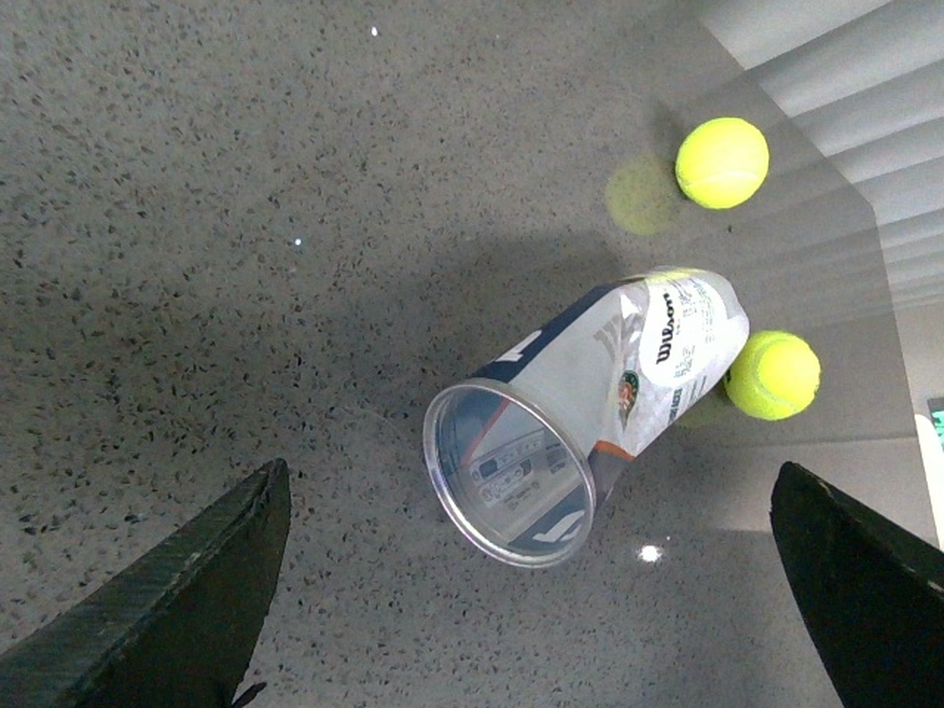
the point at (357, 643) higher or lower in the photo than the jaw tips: Lower
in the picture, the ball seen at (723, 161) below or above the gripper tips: Above
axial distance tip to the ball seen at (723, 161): 36.9cm
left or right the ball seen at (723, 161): Right
